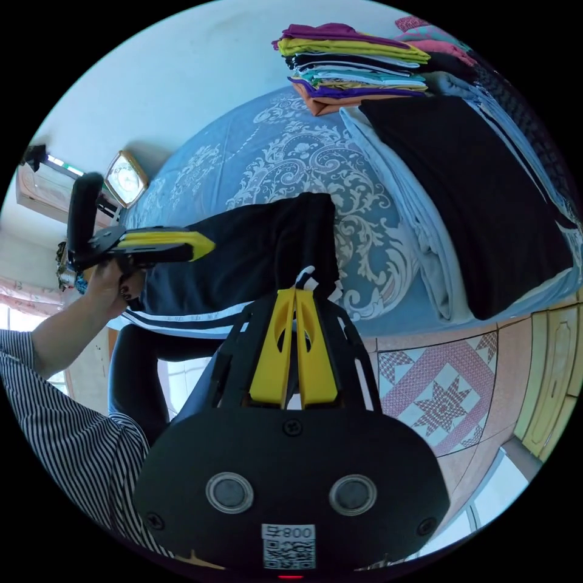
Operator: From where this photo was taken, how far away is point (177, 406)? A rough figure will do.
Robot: Approx. 1229 millimetres.
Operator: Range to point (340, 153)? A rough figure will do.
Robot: Approx. 273 millimetres.
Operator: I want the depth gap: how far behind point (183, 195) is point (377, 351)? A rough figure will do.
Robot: Approx. 298 millimetres.
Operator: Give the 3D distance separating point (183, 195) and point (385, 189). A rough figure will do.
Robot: Approx. 627 millimetres.
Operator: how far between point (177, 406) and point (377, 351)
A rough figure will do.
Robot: Approx. 1812 millimetres.
